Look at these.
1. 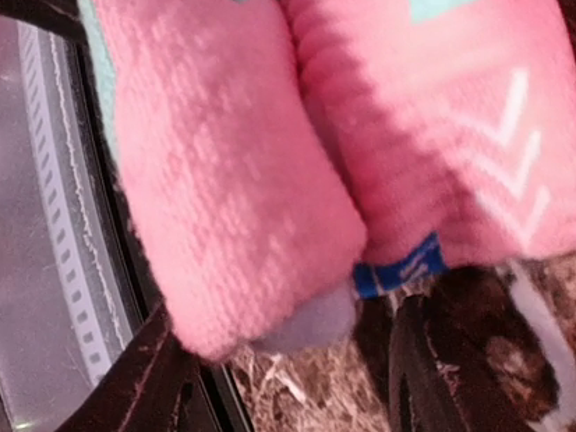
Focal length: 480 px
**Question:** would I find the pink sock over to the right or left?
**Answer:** Right.

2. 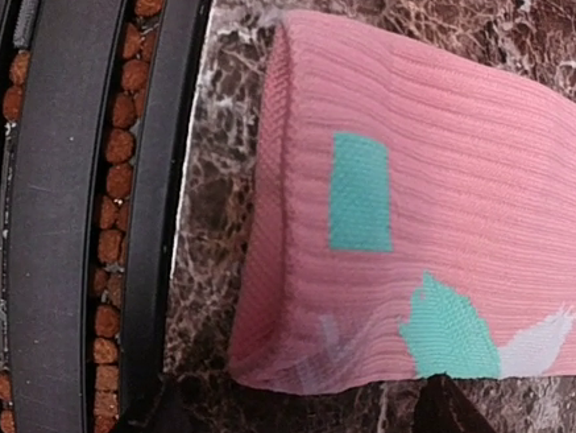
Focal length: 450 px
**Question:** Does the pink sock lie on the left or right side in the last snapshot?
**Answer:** Right.

